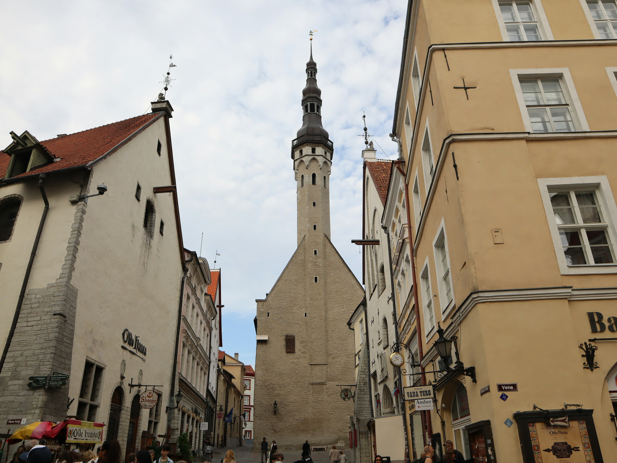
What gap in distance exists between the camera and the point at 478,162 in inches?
348

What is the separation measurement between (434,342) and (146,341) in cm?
1165

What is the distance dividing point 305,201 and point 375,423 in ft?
100

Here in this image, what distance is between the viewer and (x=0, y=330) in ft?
39.3

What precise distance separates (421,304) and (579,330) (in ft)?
19.1

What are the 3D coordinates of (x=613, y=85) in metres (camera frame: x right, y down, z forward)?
(6.18, -2.96, 9.72)

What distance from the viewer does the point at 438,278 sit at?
11.0m

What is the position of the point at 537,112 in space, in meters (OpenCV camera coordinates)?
(4.60, -2.38, 9.69)

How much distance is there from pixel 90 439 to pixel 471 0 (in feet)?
42.5

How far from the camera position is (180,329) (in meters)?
22.9

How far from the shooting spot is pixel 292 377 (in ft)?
125

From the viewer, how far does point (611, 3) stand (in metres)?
11.0

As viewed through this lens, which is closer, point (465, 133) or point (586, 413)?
point (586, 413)

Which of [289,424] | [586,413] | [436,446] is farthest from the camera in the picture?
[289,424]

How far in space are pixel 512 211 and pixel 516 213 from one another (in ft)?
0.27

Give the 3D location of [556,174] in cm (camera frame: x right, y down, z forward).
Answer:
(453, -104, 881)

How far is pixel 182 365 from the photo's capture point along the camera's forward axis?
24172 mm

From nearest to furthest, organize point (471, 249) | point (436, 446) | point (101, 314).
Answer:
point (471, 249), point (436, 446), point (101, 314)

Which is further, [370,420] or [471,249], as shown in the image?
[370,420]

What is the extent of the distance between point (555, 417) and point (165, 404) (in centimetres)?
1730

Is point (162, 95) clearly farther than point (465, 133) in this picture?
Yes

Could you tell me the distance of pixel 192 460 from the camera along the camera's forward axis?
19959mm

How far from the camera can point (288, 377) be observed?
125ft
